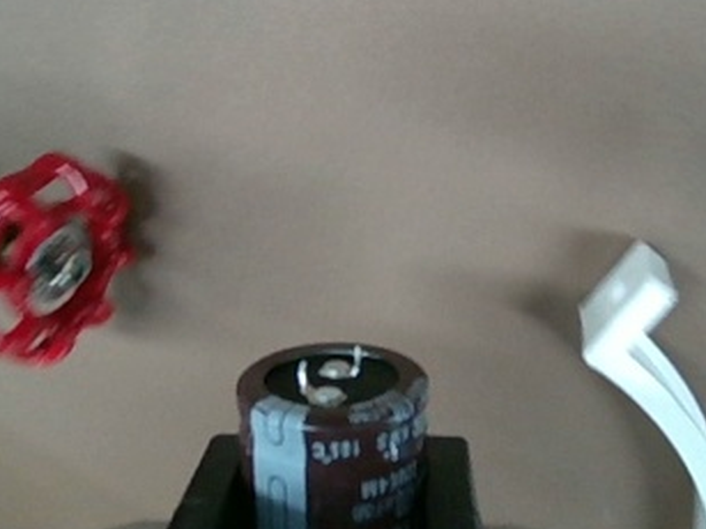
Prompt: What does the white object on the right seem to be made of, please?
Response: It appears to be made of plastic.

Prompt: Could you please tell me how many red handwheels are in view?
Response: Just one.

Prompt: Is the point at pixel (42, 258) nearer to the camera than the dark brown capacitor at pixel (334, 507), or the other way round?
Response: The dark brown capacitor, it seems.

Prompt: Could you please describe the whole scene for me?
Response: A dark brown cylindrical capacitor with a pale stripe stands upright between dark gripper jaws at the bottom of the view. A red valve handwheel is partly visible on the left, and a curved white object enters from the right. They are all seen against a plain beige-grey surface.

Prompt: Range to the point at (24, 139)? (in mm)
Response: 237 millimeters.

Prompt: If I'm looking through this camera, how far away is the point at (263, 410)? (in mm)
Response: That's 132 millimeters.

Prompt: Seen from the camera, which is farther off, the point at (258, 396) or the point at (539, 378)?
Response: Probably the point at (539, 378).

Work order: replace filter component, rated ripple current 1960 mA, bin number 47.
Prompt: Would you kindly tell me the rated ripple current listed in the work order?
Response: The rated ripple current listed is 1960 mA.

